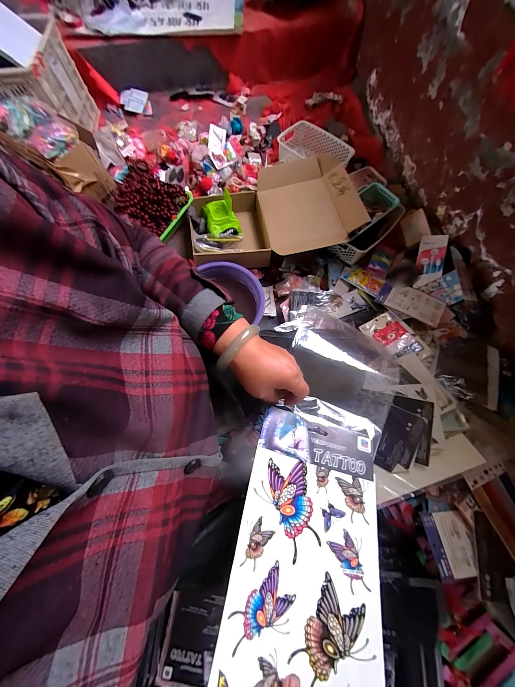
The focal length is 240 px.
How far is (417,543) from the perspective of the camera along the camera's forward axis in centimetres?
58.3

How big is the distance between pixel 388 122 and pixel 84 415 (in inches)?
60.33

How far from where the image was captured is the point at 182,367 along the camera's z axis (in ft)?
0.751

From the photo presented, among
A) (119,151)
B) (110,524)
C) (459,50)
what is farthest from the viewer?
(119,151)

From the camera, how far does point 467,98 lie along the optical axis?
2.343 ft

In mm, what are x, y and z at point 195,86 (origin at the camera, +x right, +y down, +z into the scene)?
(-333, -1384, 1305)

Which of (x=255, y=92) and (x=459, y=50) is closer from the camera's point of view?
(x=459, y=50)

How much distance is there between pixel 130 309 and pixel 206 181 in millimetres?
1084

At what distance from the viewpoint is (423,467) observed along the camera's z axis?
1.969 ft

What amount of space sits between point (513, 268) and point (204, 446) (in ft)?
3.103

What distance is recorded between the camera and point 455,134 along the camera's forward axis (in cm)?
77.9

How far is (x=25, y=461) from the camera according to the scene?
0.398ft

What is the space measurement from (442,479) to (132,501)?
0.691 m

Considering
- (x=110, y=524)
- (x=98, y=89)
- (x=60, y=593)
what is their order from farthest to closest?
(x=98, y=89), (x=110, y=524), (x=60, y=593)

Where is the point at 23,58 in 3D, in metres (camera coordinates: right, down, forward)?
(-0.891, -1.084, 0.919)

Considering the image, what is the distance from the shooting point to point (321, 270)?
900 millimetres

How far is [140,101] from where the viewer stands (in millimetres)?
1284

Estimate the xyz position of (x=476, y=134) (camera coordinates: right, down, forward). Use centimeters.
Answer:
(63.6, -60.8, 70.2)

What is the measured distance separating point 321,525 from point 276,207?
3.463 ft

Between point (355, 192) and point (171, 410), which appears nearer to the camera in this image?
point (171, 410)

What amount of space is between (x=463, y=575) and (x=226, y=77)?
2187 mm

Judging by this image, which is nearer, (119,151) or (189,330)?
(189,330)

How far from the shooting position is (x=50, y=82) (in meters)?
0.977
